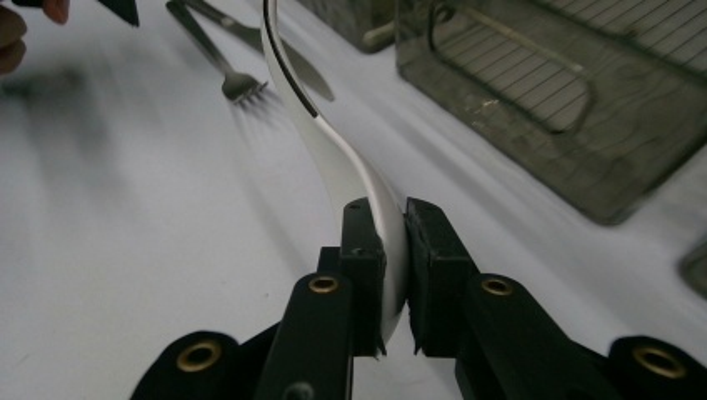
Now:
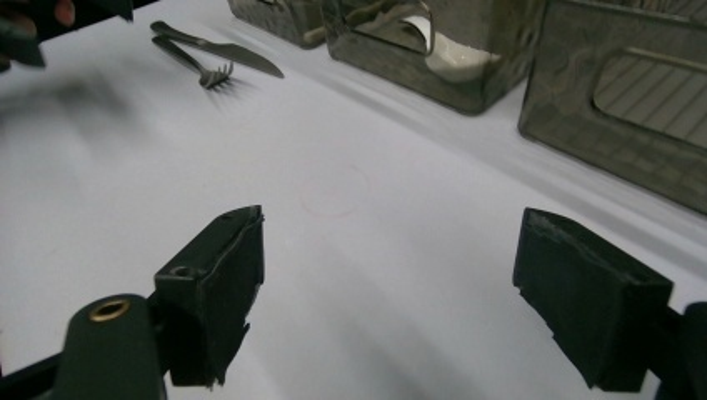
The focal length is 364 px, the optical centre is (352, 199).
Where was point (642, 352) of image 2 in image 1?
on the gripper
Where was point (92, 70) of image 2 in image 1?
[93, 45]
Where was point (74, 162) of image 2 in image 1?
[61, 197]
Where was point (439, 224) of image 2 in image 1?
out of view
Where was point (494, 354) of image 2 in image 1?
out of view
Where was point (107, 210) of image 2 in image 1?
[96, 293]
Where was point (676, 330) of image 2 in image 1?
on the gripper
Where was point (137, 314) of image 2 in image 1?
on the gripper
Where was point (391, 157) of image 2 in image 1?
hidden
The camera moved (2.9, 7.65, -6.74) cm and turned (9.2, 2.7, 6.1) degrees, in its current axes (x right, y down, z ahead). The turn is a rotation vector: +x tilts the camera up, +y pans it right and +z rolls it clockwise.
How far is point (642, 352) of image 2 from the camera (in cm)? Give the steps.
In image 1: it moves with the camera, so can't triangulate
Depth ≈ 6.6 cm
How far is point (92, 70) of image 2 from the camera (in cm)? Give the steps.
In image 1: (93, 45)
Lens distortion: small
With the camera's turn undone = (93, 45) rotated by (-9.2, -2.7, -6.1) degrees = (68, 134)
Parallax in y = 134 - 70 = 64 px
Pixels from centre = 134 - 199 = -65 px
Depth = (focal length × move down - pixels from centre × move ahead) / parallax = (364 × 7.65 - (-65) × (-6.74)) / 64 = (2784.6 - 438.1) / 64 = 2346.5 / 64 = 36.7 cm
